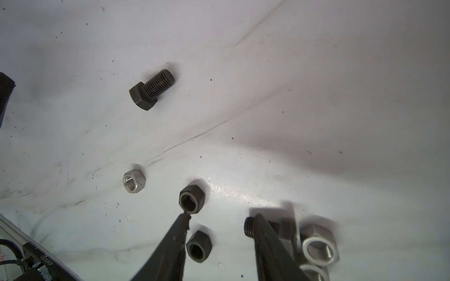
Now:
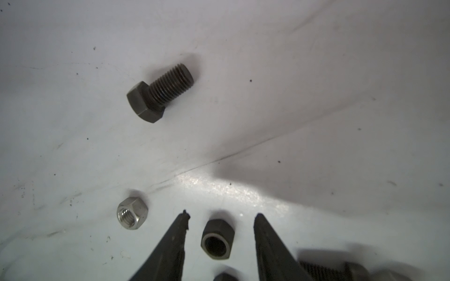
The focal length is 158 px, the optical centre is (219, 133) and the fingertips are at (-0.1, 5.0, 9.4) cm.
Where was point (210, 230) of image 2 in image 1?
[185, 190]
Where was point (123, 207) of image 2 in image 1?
[128, 175]
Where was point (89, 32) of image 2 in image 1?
[110, 49]
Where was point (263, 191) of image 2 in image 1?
[223, 162]
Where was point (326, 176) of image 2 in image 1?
[264, 149]
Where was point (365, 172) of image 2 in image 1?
[289, 144]
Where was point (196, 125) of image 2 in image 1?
[177, 113]
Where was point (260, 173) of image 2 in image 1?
[221, 148]
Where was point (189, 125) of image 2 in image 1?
[172, 112]
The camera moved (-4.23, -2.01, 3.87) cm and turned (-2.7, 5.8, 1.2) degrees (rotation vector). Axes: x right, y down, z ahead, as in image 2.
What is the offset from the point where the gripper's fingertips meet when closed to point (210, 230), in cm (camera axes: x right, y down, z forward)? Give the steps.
Same point in image 1: (185, 190)
Lens distortion: small
With the camera's turn undone = (185, 190) rotated by (2.7, -5.8, -1.2) degrees = (170, 184)
Disparity in y = 184 - 230 = -46 px
Pixels from centre = 184 - 133 = 51 px
Depth = (focal length * move down - pixels from centre * move ahead) / disparity = (158 * (-2.01) - 51 * 3.87) / (-46) = (-317.58 - 197.37) / (-46) = -514.95 / (-46) = 11.2 cm
Right of the camera ≈ -0.6 cm
Down from the camera ≈ 6.5 cm
Offset = (right, down, depth) - fingertips = (-0.6, 6.5, 11.2) - (-0.1, 5.0, 9.4) = (-0.5, 1.5, 1.8) cm
Between the fingers? no
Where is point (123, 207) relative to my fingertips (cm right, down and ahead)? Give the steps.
Same point in image 1: (128, 175)
Lens distortion: small
With the camera's turn undone = (128, 175) rotated by (2.7, -5.8, -1.2) degrees = (108, 172)
Disparity in y = 172 - 207 = -35 px
Pixels from centre = 172 - 133 = 39 px
Depth = (focal length * move down - pixels from centre * move ahead) / disparity = (158 * (-2.01) - 39 * 3.87) / (-35) = (-317.58 - 150.93) / (-35) = -468.51 / (-35) = 13.4 cm
Right of the camera ≈ -8.1 cm
Down from the camera ≈ 5.9 cm
Offset = (right, down, depth) - fingertips = (-8.1, 5.9, 13.4) - (-0.1, 5.0, 9.4) = (-8.0, 0.9, 4.0) cm
Between the fingers? no
